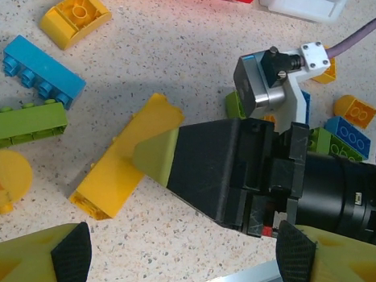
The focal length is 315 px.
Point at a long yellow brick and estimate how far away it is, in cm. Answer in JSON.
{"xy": [120, 168], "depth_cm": 25.3}
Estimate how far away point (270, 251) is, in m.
0.331
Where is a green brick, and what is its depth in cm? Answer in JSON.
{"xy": [18, 123], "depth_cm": 22.8}
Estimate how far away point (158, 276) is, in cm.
27.4
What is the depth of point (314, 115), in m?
0.419
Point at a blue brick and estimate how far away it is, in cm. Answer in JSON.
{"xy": [43, 72], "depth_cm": 24.7}
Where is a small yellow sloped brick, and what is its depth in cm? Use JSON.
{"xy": [76, 16], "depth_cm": 28.1}
